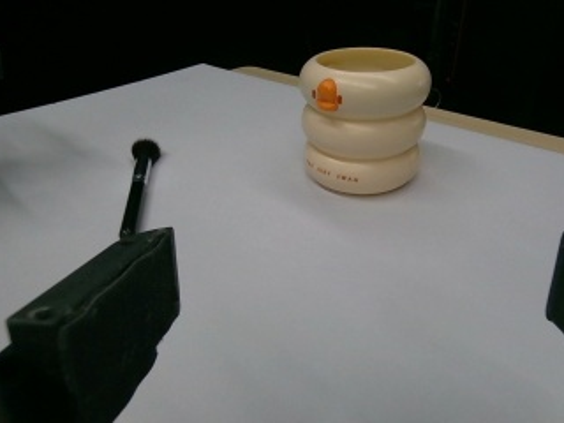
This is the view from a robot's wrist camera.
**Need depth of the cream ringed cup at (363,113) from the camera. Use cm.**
I'd estimate 27.3 cm.

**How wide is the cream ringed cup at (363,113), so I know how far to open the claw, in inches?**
Somewhere near 3.8 in.

